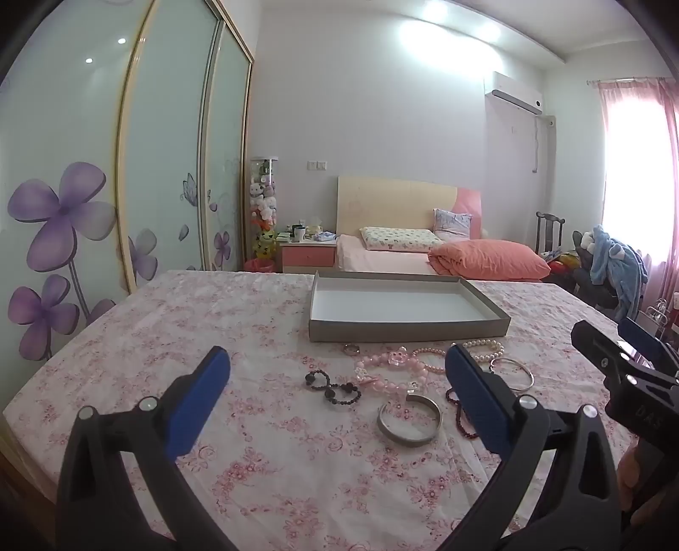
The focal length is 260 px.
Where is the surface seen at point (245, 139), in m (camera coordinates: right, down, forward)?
(-0.868, -1.282, 2.076)

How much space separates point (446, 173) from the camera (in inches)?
91.54

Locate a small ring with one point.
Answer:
(351, 349)

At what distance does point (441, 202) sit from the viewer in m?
2.348

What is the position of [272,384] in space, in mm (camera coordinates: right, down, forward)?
(-74, 122, 270)

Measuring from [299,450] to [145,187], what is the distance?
3.950 feet

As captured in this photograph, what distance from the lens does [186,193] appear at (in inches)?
50.31

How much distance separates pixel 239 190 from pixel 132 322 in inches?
82.67

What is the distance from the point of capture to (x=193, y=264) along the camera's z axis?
1.431 metres

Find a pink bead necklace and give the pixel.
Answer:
(393, 369)

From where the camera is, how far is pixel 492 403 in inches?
2.64

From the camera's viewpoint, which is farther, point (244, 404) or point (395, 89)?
point (395, 89)

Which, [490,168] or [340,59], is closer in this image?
[340,59]

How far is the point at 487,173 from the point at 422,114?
0.953 meters

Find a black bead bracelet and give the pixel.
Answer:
[333,388]

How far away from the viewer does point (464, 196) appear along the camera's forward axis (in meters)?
2.343

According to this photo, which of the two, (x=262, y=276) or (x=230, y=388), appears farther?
(x=262, y=276)

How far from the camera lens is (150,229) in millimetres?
955

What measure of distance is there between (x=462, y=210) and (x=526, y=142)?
1.390 m

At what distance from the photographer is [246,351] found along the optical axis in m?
0.322
